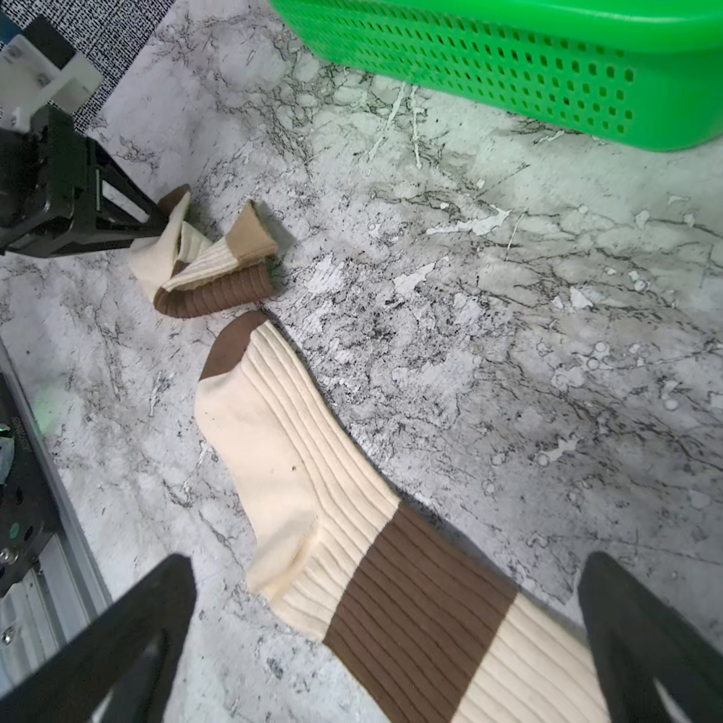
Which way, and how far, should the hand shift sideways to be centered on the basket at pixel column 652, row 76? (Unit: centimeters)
Right 10 cm
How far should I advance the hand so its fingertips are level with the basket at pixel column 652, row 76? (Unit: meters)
0.12 m
